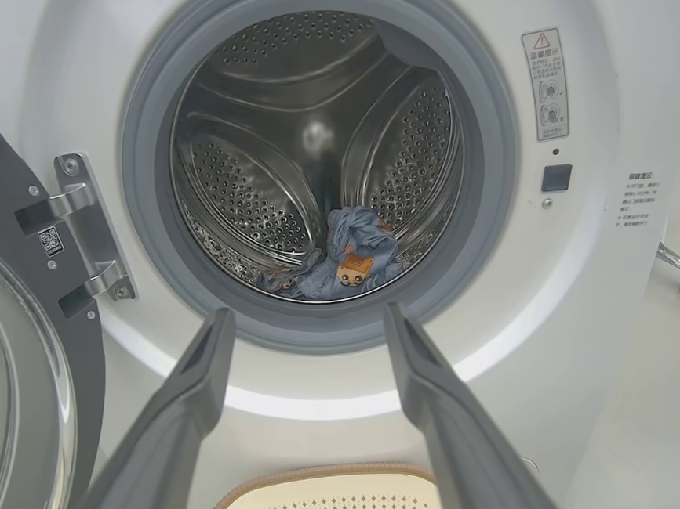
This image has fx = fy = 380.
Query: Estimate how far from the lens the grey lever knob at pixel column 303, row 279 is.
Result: This image doesn't seem to have a grey lever knob in it.
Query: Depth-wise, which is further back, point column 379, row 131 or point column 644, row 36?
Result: point column 379, row 131
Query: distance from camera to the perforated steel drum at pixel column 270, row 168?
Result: roughly 657 millimetres
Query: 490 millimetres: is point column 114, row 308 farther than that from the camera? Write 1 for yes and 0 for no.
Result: 0
